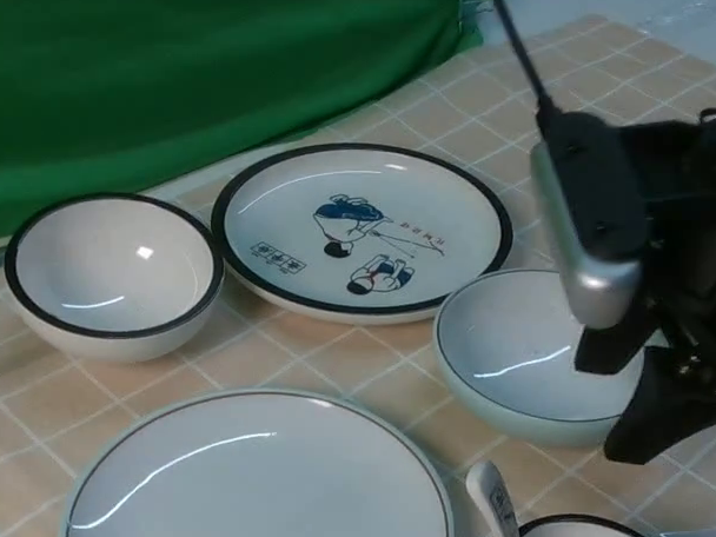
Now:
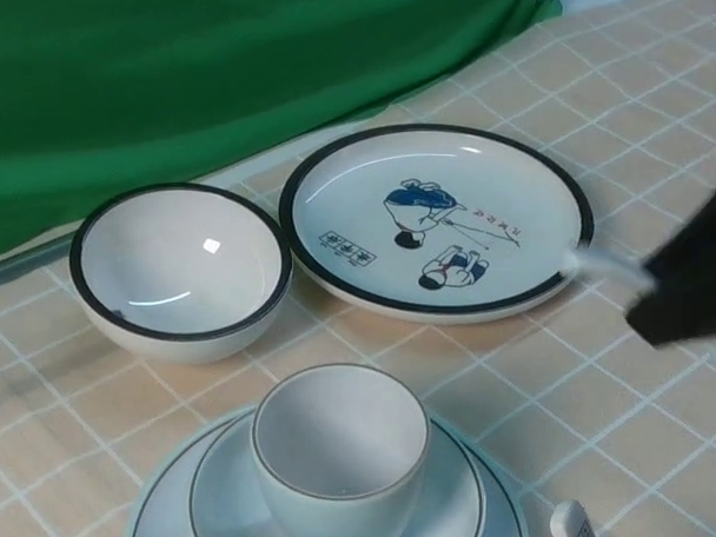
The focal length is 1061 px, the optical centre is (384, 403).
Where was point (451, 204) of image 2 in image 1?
[378, 217]
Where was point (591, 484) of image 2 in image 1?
[512, 467]
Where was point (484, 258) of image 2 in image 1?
[410, 265]
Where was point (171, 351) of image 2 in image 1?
[104, 350]
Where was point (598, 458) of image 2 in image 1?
[518, 444]
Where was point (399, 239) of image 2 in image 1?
[328, 249]
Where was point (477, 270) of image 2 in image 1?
[403, 276]
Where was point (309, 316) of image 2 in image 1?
[241, 320]
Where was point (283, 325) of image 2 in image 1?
[216, 328]
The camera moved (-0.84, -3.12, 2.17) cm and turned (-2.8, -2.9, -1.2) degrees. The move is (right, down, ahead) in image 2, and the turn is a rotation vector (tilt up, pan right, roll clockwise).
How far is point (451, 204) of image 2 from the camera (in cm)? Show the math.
Match in image 1: (378, 217)
Lens distortion: small
Without the rotation = (378, 217) rotated by (2.8, 2.9, 1.2) degrees = (436, 163)
Disparity in y = 163 − 204 = -41 px
Pixels from centre = 163 − 403 = -240 px
Depth = (focal length × move down − pixels from centre × move ahead) ÷ disparity = (1061 × (-3.12) − (-240) × 2.17) ÷ (-41) = (-3310.32 − (-520.8)) ÷ (-41) = -2789.52 ÷ (-41) = 68.0 cm
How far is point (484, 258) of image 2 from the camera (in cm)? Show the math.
Match in image 1: (410, 265)
Lens distortion: small
Without the rotation = (410, 265) rotated by (2.8, 2.9, 1.2) degrees = (468, 213)
Disparity in y = 213 − 258 = -45 px
Pixels from centre = 213 − 403 = -190 px
Depth = (focal length × move down − pixels from centre × move ahead) ÷ disparity = (1061 × (-3.12) − (-190) × 2.17) ÷ (-45) = (-3310.32 − (-412.3)) ÷ (-45) = -2898.02 ÷ (-45) = 64.4 cm
